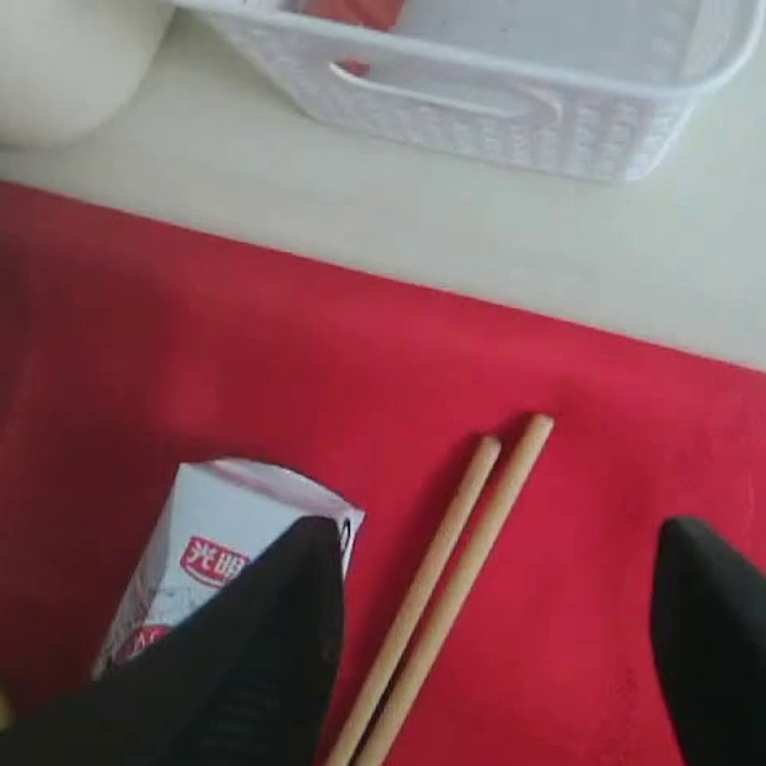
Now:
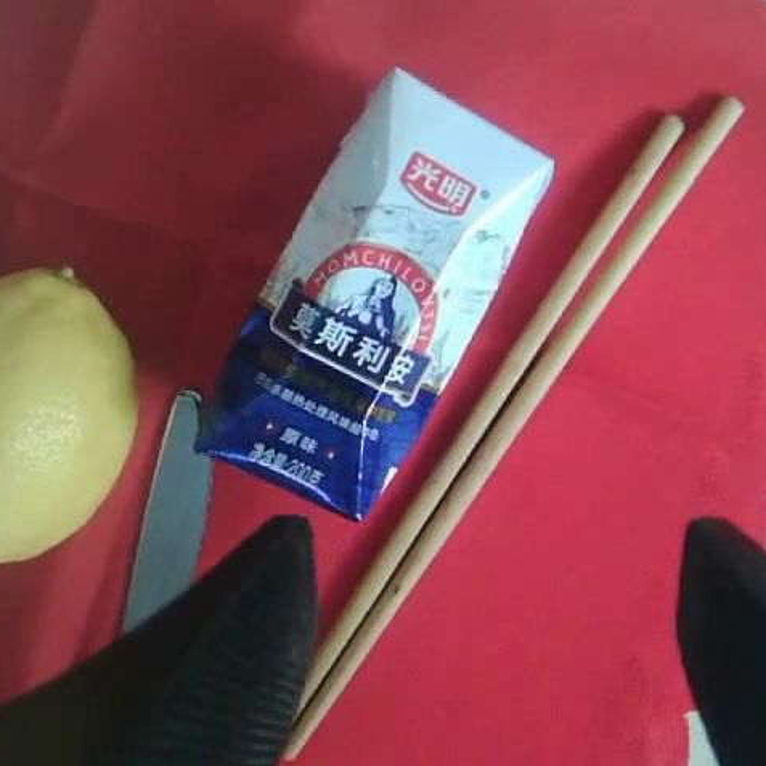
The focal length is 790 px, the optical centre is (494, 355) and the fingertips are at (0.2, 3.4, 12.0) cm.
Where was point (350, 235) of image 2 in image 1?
[142, 618]
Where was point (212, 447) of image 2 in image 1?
out of view
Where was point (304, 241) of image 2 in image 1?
[120, 620]
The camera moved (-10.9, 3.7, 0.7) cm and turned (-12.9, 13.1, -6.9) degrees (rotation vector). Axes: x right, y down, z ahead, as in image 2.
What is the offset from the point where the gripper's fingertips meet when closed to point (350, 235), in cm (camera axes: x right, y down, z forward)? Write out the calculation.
Same point in image 1: (142, 618)
Lens distortion: small
Without the rotation = (142, 618) rotated by (12.9, -13.1, 6.9) degrees = (-103, 395)
Shift in x = -103 − 350 = -453 px
Pixels from centre = -103 − 494 = -597 px
Depth = (focal length × move right − pixels from centre × move ahead) ÷ shift = (790 × (-10.9) − (-597) × 0.7) ÷ (-453) = (-8611 − (-417.9)) ÷ (-453) = -8193.1 ÷ (-453) = 18.1 cm
Right of the camera = (x − centre x) × depth ÷ focal length = (350 − 494) × 18.1 ÷ 790 = -3.3 cm
Down from the camera = (y − centre y) × depth ÷ focal length = (235 − 355) × 18.1 ÷ 790 = -2.7 cm
Offset = (right, down, depth) − fingertips = (-3.3, -2.7, 18.1) − (0.2, 3.4, 12.0) = (-3.5, -6.1, 6.1) cm
Would the fingertips close on that exact spot? no
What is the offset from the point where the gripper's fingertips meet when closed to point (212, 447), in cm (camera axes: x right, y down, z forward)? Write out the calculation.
Same point in image 1: out of view, so can't triangulate
Estimated depth ≈ 18.7 cm
Right of the camera = (x − centre x) × depth ÷ focal length = (212 − 494) × 18.7 ÷ 790 = -6.7 cm
Down from the camera = (y − centre y) × depth ÷ focal length = (447 − 355) × 18.7 ÷ 790 = 2.2 cm
Offset = (right, down, depth) − fingertips = (-6.7, 2.2, 18.7) − (0.2, 3.4, 12.0) = (-6.9, -1.2, 6.7) cm
Would the fingertips close on that exact spot? no
